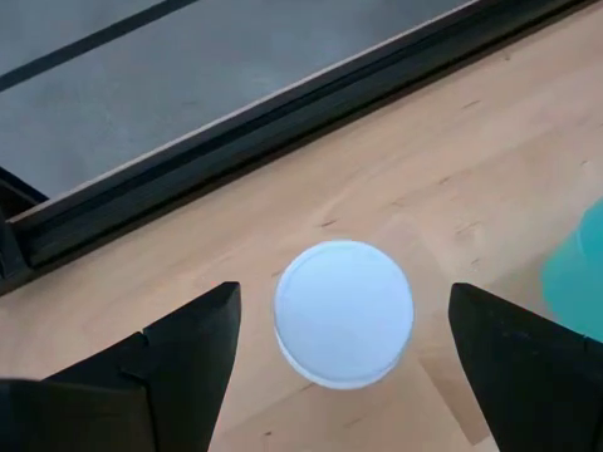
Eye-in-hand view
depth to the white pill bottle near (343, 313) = 4.2 inches
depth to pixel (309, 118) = 7.6 inches
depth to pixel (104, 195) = 7.3 inches
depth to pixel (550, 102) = 8.1 inches
